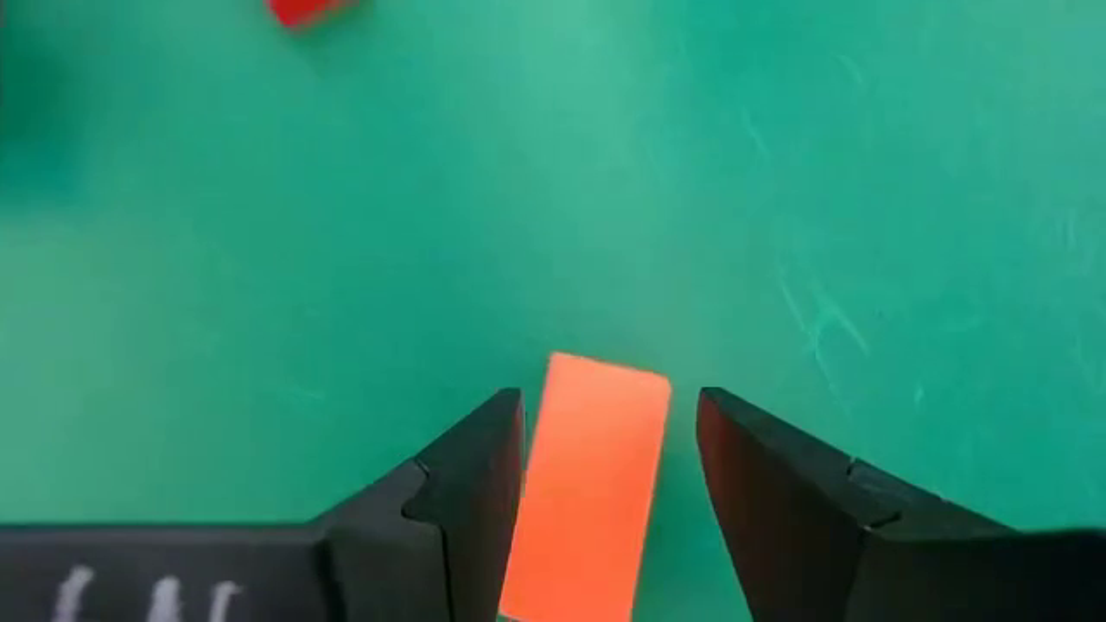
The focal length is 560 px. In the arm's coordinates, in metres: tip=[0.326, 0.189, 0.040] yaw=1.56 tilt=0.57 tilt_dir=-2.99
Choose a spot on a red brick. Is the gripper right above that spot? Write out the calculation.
Red brick: pixel (588, 465)
Spot straight below the gripper: (613, 412)
Gap right in the picture ≈ -0.006 m
Gap up in the picture ≈ -0.013 m
Picture right, in the arm's axes = (cos(yaw), sin(yaw)) = (cos(1.56), sin(1.56)) = (0.011, 1.000)
Picture up, in the arm's axes = (-sin(yaw), cos(yaw)) = (-1.000, 0.011)
Move = gap right · picture right + gap up · picture up = -0.006 · (0.011, 1.000) + (-0.013) · (-1.000, 0.011) = (0.013, -0.006) m
New position = tip + move = (0.326, 0.189) + (0.013, -0.006) = (0.339, 0.183) m
Length of the move = √(0.013² + (-0.006)²) = 0.014 m
Lined up (within 0.02 m)? 0.014 < 0.02, so yes
